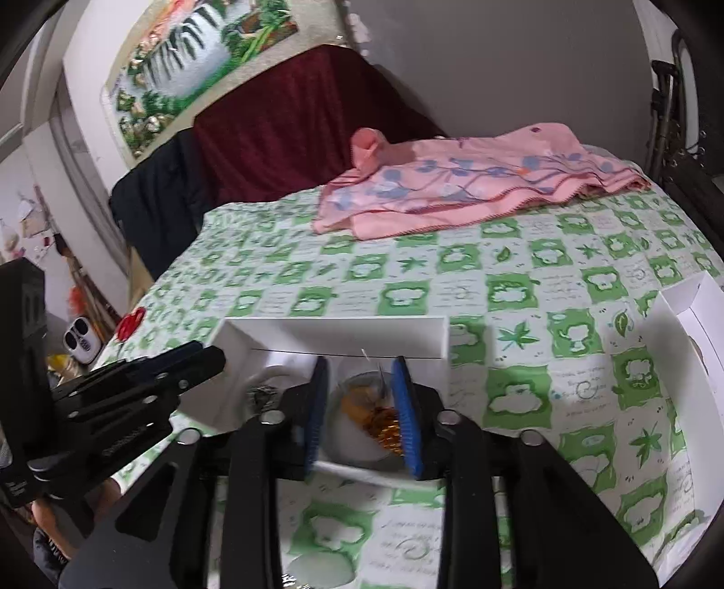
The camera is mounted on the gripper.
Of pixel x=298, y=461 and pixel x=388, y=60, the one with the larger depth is pixel x=388, y=60.
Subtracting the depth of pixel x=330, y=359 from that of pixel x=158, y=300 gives twenty-one centimetres.
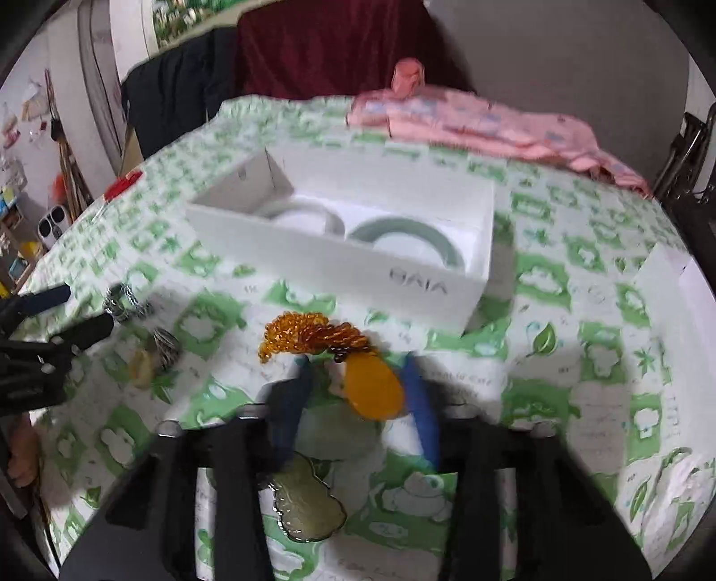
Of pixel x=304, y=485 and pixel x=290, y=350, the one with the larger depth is pixel x=290, y=350.
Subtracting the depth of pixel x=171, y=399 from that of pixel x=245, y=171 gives seven centimetres.
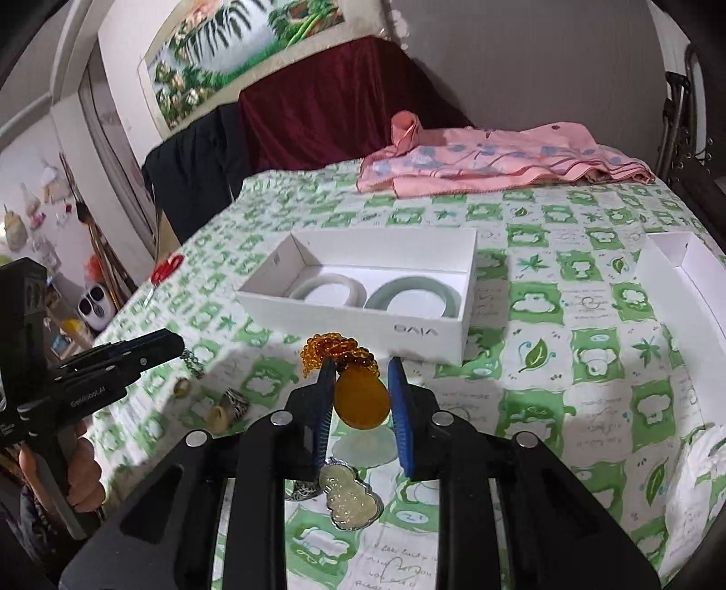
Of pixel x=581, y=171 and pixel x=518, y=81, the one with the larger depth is pixel x=518, y=81.
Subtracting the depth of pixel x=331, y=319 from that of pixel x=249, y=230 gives twenty-six centimetres.
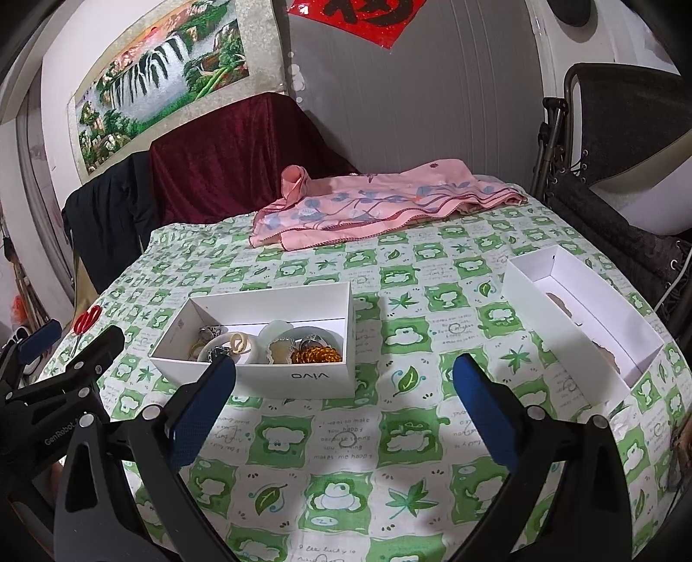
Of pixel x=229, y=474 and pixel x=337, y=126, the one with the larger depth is pixel x=337, y=126.
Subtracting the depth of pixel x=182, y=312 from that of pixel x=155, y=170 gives thirty-one centimetres.
